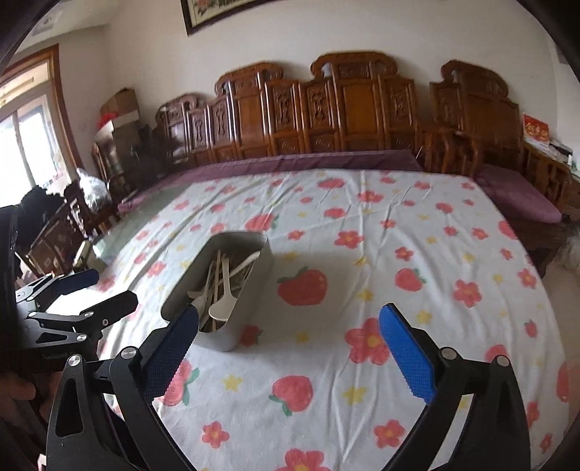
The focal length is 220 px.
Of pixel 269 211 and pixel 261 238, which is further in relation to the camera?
pixel 269 211

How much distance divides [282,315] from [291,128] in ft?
4.082

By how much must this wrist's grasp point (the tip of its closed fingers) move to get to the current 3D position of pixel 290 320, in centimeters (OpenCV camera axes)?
(0.2, 7.0, 17.3)

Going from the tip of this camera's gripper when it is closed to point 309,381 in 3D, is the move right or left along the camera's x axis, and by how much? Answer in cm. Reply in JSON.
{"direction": "right", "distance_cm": 2.3}

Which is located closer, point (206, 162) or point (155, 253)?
point (155, 253)

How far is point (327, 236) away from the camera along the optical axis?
435 mm

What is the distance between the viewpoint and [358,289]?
0.321 m

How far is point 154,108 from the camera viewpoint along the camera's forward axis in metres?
1.473

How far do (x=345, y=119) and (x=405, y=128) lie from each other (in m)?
0.353

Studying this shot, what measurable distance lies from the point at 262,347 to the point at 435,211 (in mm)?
462

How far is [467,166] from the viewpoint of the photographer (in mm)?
652

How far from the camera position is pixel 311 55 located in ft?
3.277

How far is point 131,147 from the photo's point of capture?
136.8 centimetres

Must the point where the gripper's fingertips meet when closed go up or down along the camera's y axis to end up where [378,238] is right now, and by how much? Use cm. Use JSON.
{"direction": "up", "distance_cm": 4.7}

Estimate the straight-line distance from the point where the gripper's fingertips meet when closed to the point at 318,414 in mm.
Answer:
165

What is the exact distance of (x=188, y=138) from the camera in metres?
1.515

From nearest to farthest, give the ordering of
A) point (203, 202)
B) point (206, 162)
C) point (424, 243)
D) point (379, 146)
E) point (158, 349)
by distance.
point (158, 349)
point (424, 243)
point (203, 202)
point (379, 146)
point (206, 162)

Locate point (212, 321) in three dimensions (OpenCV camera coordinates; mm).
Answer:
(-117, 118, 315)

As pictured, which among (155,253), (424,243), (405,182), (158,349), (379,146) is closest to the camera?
(158,349)

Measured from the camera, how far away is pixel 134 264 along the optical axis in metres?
0.486

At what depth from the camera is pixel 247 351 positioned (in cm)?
27.1

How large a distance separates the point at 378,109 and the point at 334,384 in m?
1.318

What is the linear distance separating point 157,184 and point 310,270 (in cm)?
164.5

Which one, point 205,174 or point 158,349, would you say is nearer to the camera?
point 158,349

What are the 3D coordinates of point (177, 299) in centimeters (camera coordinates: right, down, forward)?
(-17.7, 8.7, 31.7)

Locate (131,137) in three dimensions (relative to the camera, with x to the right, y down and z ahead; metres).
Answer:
(-1.424, -0.965, 1.477)
